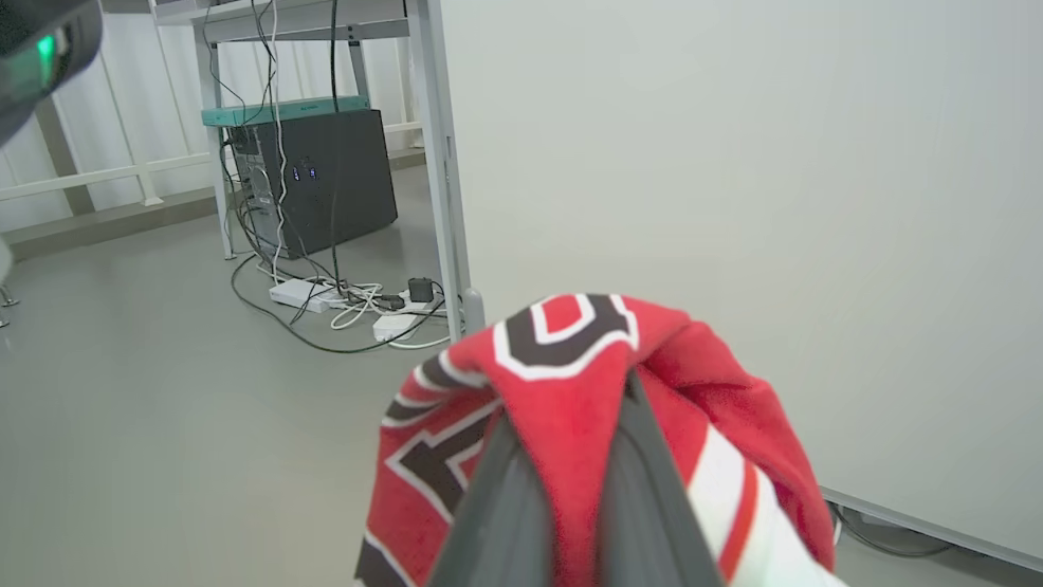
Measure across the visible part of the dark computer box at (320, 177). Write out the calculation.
True span: about 58.3 cm
Opposite edges: (244, 194), (389, 162)
Span in the image = sqrt((389 - 244)^2 + (194 - 162)^2) = 148 px
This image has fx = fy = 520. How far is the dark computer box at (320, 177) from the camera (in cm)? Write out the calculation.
Distance from the camera = focal length * true span / span in the image = 520 * 58.3 / 148 = 204.8 cm
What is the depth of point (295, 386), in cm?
110.5
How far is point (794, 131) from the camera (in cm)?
56.1
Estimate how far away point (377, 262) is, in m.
1.85
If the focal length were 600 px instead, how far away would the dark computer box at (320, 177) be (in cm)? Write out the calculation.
Distance from the camera = focal length * true span / span in the image = 600 * 58.3 / 148 = 236.4 cm
